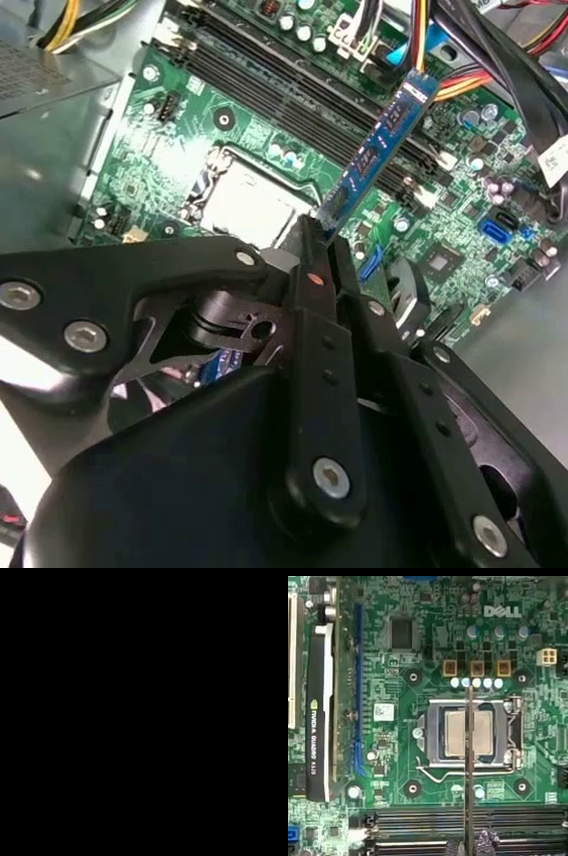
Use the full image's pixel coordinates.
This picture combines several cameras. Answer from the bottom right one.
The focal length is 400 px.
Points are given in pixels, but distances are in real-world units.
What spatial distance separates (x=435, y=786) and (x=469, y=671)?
8.1cm

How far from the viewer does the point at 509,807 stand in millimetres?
273

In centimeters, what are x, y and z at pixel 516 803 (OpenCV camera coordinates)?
(6.1, 6.0, 27.5)

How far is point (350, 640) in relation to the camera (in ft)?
0.736

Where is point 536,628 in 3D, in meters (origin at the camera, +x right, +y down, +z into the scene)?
(0.076, -0.061, 0.274)

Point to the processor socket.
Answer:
(465, 733)

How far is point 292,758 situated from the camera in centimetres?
26.7

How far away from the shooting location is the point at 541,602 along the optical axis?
0.268 meters

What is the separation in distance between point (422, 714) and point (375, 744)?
37mm

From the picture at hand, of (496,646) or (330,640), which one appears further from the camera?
(496,646)

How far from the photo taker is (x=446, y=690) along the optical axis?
271 millimetres

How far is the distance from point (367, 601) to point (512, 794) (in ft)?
0.538

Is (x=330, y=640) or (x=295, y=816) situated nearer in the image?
(x=330, y=640)

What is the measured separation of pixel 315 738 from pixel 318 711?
1.3cm

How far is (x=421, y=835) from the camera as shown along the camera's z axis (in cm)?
26.9

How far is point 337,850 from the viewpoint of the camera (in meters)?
0.269

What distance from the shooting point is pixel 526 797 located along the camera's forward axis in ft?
0.903
